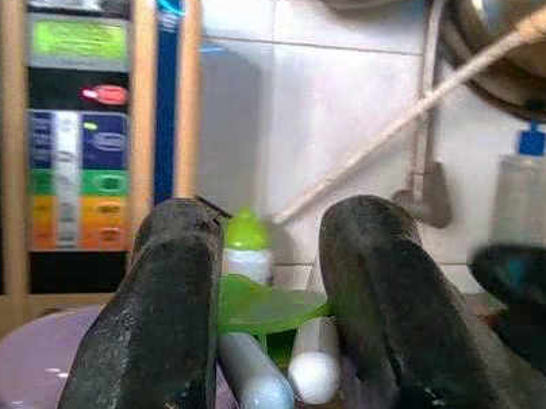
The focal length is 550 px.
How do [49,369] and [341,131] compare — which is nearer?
[49,369]

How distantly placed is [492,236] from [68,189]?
47.9cm

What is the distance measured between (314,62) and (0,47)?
0.327m

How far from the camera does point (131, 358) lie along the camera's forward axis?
6.1cm

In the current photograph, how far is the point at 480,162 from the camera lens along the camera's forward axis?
25.56 inches

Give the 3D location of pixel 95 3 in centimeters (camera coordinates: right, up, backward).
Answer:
(-12.2, 13.8, -36.2)

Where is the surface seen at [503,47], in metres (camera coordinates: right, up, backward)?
(0.199, 0.137, -0.486)

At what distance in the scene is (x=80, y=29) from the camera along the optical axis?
0.362 meters

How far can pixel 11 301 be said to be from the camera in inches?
14.89

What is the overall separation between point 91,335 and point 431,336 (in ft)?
0.135

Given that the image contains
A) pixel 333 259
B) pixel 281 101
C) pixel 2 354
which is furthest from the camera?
pixel 281 101

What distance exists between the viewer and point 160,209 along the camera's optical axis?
10.0 centimetres

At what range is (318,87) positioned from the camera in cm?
58.6

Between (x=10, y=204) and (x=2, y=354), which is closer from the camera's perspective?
(x=2, y=354)

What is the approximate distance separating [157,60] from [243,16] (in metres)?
0.203

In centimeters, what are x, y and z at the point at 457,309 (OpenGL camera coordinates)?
(2.3, -1.3, -7.1)

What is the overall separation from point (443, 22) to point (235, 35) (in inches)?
8.66

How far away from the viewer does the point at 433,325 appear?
0.067 meters

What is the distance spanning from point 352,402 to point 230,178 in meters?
0.502

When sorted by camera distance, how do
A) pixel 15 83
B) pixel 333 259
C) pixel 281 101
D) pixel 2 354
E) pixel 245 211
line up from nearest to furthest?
1. pixel 333 259
2. pixel 2 354
3. pixel 15 83
4. pixel 245 211
5. pixel 281 101

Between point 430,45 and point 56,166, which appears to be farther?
point 430,45

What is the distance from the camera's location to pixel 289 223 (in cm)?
60.1

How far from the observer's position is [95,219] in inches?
15.13
